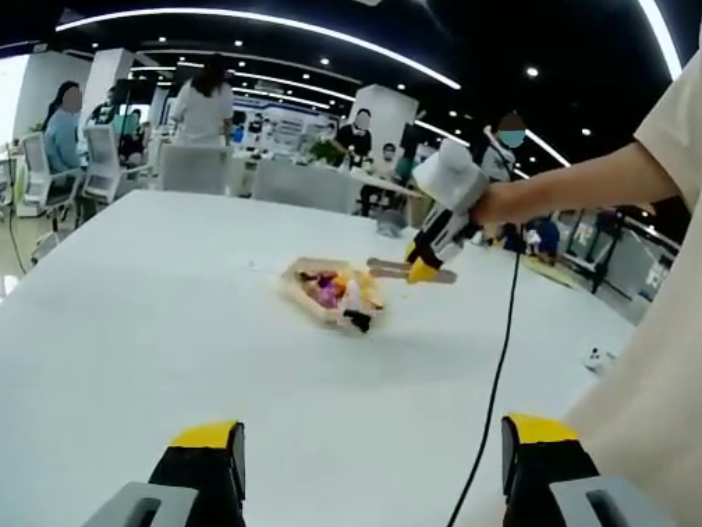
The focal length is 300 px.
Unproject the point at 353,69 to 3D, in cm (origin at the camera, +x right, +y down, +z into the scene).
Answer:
(-1.1, -352.7, 451.8)

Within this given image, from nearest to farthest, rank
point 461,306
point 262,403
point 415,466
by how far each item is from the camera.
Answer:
point 415,466, point 262,403, point 461,306

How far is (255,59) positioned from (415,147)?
3.629m

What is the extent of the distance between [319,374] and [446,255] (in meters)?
0.222

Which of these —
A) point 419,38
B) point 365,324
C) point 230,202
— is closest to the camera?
point 365,324

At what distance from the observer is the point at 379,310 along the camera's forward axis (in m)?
0.506

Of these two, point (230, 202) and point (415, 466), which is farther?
point (230, 202)

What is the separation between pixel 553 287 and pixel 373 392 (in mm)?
1245

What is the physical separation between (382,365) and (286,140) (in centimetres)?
564.2

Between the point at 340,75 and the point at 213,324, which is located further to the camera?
the point at 340,75

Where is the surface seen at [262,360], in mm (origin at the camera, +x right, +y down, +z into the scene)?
(-113, 120, 347)

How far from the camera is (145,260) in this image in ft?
1.571

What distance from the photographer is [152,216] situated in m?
0.686

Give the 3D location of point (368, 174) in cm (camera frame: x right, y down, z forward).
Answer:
(22.0, -116.8, 377.8)

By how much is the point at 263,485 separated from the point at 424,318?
17.17 inches

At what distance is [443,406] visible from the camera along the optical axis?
34.4 centimetres

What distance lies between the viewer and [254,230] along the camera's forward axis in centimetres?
77.0

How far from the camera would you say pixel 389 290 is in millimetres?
641

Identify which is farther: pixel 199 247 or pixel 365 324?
pixel 199 247

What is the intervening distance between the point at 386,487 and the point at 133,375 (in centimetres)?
29.7

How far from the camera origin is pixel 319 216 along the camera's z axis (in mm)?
1086

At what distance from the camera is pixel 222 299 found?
44.4 cm

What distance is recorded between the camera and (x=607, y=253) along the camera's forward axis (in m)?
1.547
